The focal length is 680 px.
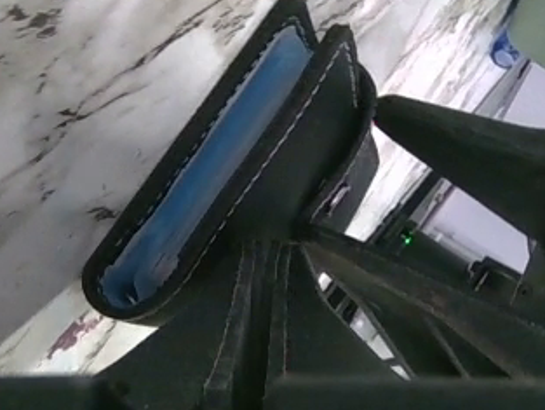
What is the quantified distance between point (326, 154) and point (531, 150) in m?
0.055

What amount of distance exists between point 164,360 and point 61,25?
4.5cm

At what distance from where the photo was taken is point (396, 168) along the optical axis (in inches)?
15.69

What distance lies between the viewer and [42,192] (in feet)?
0.359

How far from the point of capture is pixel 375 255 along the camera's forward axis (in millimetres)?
170

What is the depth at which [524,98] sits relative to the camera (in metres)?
0.748

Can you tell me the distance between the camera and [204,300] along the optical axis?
107mm

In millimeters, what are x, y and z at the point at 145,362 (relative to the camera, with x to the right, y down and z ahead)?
(-15, 19, 83)

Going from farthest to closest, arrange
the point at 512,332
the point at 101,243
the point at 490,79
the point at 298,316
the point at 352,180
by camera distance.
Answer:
the point at 490,79 > the point at 352,180 > the point at 512,332 > the point at 101,243 > the point at 298,316

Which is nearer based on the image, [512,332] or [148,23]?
[148,23]

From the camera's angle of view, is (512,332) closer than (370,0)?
Yes

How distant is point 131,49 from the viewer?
10.6cm

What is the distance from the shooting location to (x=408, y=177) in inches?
18.51

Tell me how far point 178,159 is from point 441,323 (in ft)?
0.264

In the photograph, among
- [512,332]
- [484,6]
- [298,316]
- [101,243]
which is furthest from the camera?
[484,6]

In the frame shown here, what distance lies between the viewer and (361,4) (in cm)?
18.5

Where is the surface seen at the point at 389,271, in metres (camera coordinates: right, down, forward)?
(0.029, 0.016, 0.168)

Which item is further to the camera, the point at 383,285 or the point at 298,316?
the point at 383,285

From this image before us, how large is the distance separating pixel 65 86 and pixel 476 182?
5.33 inches

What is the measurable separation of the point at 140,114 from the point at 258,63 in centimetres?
3.1

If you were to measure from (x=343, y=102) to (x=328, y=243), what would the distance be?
3.7 centimetres

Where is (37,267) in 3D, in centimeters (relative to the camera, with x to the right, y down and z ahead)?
(-4.1, 1.1, 12.2)

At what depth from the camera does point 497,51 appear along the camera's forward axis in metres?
0.454
